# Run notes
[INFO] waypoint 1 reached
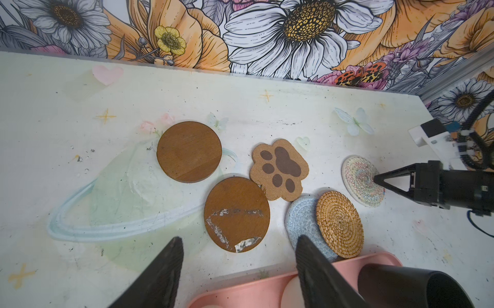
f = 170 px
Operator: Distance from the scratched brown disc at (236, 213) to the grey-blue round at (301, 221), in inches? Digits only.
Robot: 4.7
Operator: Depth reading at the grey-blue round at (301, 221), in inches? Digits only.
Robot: 12.1
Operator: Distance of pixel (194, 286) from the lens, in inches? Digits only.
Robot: 9.3
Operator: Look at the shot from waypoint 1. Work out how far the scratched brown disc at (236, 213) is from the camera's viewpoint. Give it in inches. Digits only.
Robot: 11.0
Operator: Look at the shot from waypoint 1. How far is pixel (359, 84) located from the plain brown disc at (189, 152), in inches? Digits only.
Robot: 22.3
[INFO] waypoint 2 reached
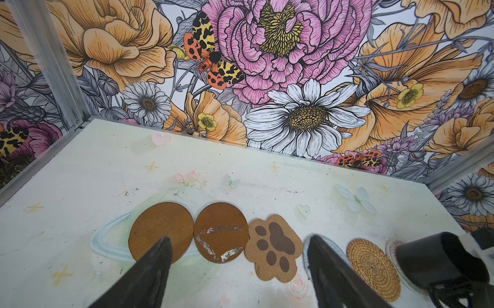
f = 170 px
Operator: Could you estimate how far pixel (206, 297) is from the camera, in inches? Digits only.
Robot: 11.0
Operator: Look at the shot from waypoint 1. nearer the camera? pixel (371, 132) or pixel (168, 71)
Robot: pixel (168, 71)
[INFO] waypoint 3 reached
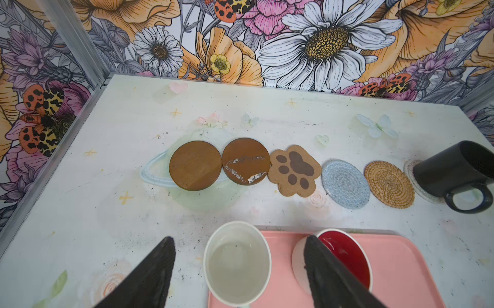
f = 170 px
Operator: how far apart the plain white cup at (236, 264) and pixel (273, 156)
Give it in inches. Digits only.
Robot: 8.5
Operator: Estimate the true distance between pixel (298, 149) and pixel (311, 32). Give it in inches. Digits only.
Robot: 11.0
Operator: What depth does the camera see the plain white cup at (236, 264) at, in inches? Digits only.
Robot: 11.4
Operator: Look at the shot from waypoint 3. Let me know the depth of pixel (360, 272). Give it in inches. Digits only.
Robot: 9.5
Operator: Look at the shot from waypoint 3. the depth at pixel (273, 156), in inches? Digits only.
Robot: 15.9
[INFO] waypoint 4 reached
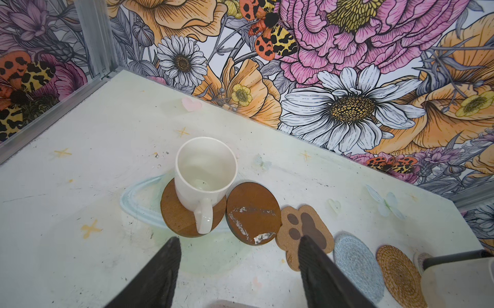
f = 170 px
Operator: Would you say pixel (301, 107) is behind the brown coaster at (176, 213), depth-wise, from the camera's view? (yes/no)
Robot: Yes
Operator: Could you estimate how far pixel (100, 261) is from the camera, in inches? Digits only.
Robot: 8.8
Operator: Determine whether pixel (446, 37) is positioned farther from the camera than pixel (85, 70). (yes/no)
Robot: No
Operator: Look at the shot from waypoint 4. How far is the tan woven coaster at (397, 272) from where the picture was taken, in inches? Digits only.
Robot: 14.0
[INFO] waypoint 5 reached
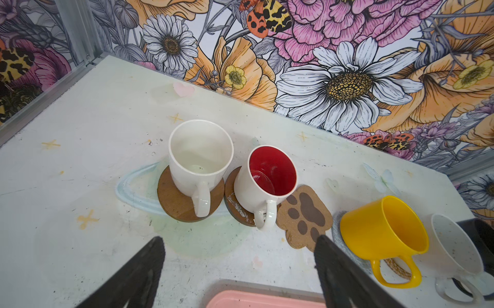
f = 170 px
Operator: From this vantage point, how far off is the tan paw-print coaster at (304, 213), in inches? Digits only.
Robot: 13.4
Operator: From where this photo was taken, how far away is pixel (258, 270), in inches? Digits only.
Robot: 10.5
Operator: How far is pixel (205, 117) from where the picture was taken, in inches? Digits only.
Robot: 16.0
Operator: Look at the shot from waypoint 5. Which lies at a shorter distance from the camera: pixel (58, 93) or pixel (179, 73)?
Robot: pixel (58, 93)
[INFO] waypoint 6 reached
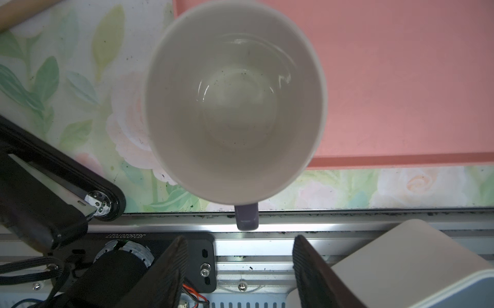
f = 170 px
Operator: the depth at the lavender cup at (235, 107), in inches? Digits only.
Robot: 6.2
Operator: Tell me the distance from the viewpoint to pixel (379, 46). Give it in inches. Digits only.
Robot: 5.9
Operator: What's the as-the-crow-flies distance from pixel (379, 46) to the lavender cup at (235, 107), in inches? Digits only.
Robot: 5.3
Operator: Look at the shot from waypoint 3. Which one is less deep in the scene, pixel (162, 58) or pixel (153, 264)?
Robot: pixel (153, 264)
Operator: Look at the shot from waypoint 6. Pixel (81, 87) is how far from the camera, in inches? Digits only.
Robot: 6.6
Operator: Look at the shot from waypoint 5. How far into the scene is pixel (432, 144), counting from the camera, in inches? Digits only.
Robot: 21.9
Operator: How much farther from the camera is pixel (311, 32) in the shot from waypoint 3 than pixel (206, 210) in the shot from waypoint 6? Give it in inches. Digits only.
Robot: 8.9
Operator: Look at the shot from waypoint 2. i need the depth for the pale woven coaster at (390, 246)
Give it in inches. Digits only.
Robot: 16.4
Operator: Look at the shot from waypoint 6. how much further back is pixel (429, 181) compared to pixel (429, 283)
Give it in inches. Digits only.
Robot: 1.6
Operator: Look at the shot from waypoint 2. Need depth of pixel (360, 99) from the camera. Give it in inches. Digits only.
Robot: 17.9
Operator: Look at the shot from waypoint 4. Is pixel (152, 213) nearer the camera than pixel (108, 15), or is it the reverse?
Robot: pixel (152, 213)
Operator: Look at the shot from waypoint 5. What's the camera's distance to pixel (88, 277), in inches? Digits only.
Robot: 8.1
